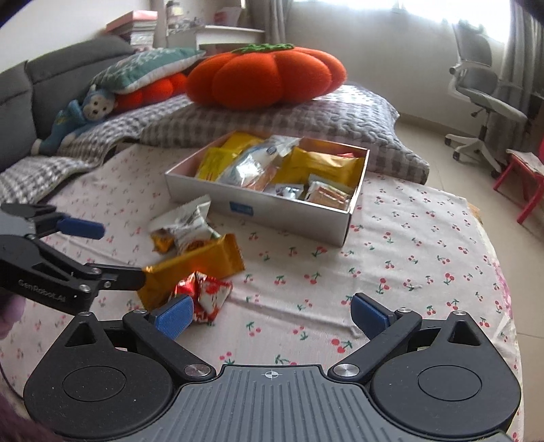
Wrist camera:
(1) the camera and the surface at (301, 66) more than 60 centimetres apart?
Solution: No.
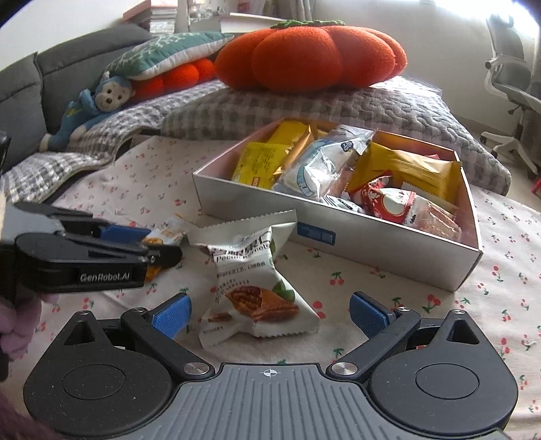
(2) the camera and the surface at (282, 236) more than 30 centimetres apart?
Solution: No.
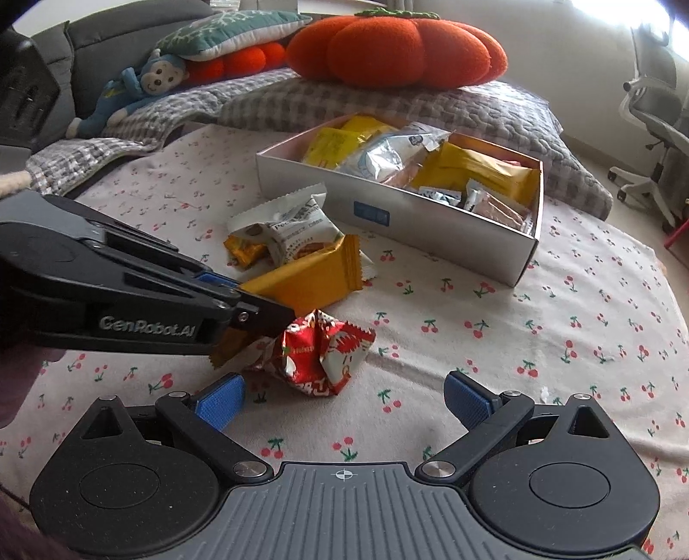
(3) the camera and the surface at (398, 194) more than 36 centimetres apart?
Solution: No.
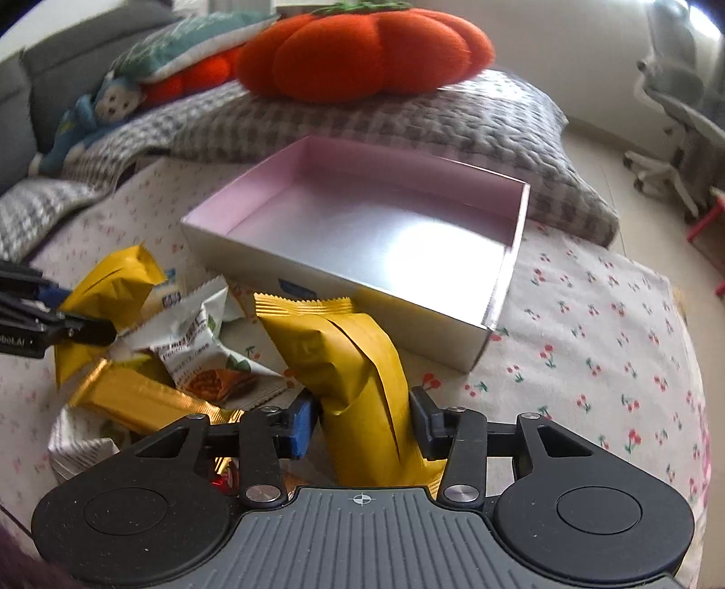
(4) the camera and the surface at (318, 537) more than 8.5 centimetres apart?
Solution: No.
